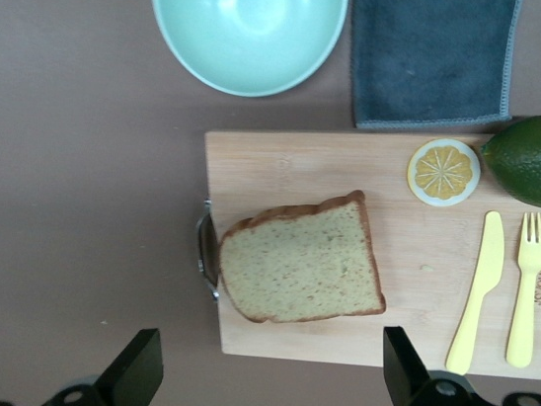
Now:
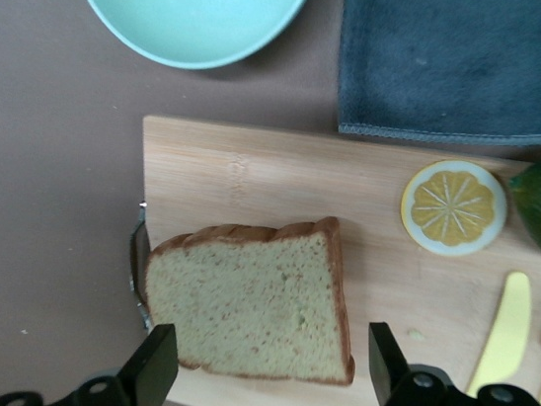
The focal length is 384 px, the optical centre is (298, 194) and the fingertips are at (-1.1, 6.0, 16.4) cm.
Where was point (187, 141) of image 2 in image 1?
[242, 148]
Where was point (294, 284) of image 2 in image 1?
[337, 242]
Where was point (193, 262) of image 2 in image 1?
[257, 238]
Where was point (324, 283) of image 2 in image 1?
[359, 238]
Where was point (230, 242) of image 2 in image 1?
[286, 218]
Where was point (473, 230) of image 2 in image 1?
[459, 186]
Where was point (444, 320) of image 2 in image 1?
[446, 254]
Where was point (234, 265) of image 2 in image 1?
[290, 235]
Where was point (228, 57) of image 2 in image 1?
[278, 87]
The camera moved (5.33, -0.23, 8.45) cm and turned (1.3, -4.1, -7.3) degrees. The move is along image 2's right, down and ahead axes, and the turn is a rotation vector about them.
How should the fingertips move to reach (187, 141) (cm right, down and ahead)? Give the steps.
Match in image 1: (242, 148)
Lens distortion: small
Corrected for the turn = (242, 148) rotated by (-1.3, 4.1, 7.3) degrees = (276, 152)
Shift in x = 276 − 187 = 89 px
Pixels from centre = 276 − 298 = -22 px
Depth = (focal length × move right − pixels from centre × move ahead) / shift = (384 × 5.33 − (-22) × 8.45) / 89 = (2046.72 − (-185.9)) / 89 = 2232.62 / 89 = 25.1 cm
Right of the camera = (x − centre x) × depth / focal length = (187 − 298) × 25.1 / 384 = -7.3 cm
Down from the camera = (y − centre y) × depth / focal length = (141 − 194) × 25.1 / 384 = -3.5 cm
From the fingertips = (right, down, depth) − fingertips = (-7.3, -3.5, 25.1) − (-1.1, 6.0, 16.4) = (-6.2, -9.5, 8.7) cm
Is that point where the fingertips would close? no
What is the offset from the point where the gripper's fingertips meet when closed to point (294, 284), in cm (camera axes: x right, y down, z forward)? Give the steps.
Match in image 1: (337, 242)
Lens distortion: small
Corrected for the turn = (337, 242) rotated by (-1.3, 4.1, 7.3) degrees = (358, 258)
Shift in x = 358 − 294 = 64 px
Pixels from centre = 358 − 298 = 60 px
Depth = (focal length × move right − pixels from centre × move ahead) / shift = (384 × 5.33 − 60 × 8.45) / 64 = (2046.72 − 507) / 64 = 1539.72 / 64 = 24.1 cm
Right of the camera = (x − centre x) × depth / focal length = (294 − 298) × 24.1 / 384 = -0.3 cm
Down from the camera = (y − centre y) × depth / focal length = (284 − 194) × 24.1 / 384 = 5.6 cm
From the fingertips = (right, down, depth) − fingertips = (-0.3, 5.6, 24.1) − (-1.1, 6.0, 16.4) = (0.8, -0.4, 7.7) cm
Is that point where the fingertips would close? no
